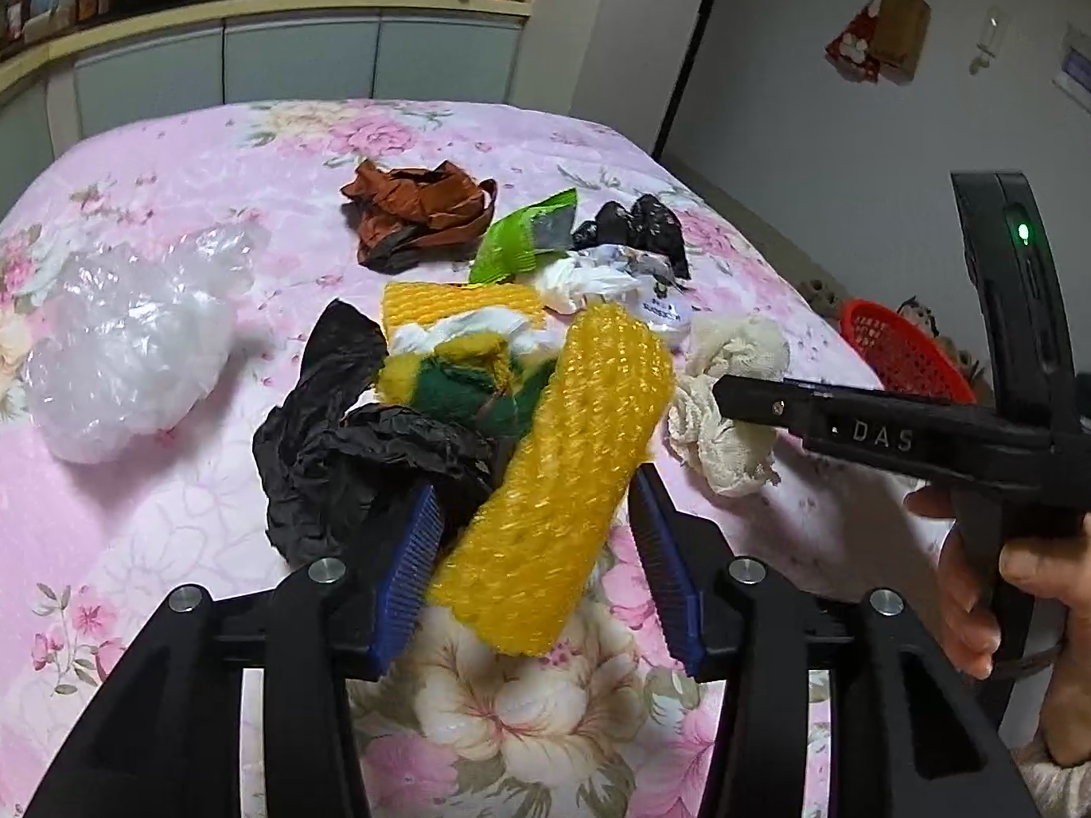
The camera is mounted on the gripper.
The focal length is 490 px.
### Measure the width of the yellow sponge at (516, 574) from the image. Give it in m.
0.027 m.

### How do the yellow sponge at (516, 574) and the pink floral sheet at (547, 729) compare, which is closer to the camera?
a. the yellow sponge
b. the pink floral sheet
a. the yellow sponge

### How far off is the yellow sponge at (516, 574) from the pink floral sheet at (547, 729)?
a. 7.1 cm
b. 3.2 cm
a. 7.1 cm

